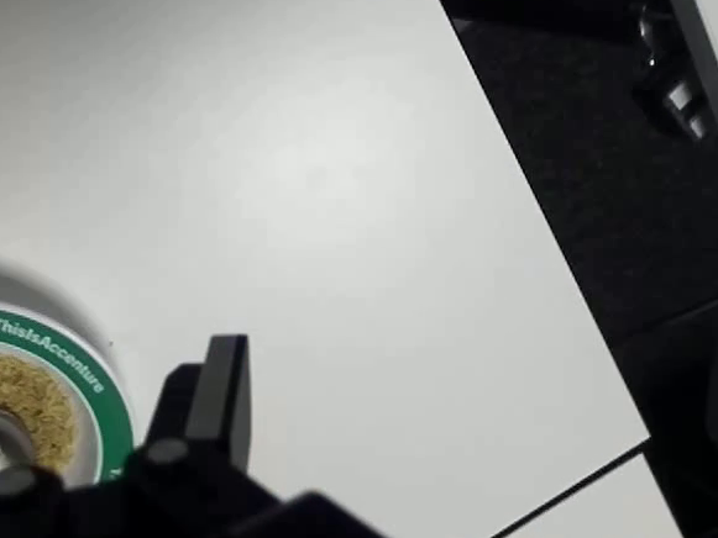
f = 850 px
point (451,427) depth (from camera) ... 53.1cm.
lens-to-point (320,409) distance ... 50.1cm.
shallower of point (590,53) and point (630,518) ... Point (630,518).
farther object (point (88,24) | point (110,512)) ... Point (88,24).
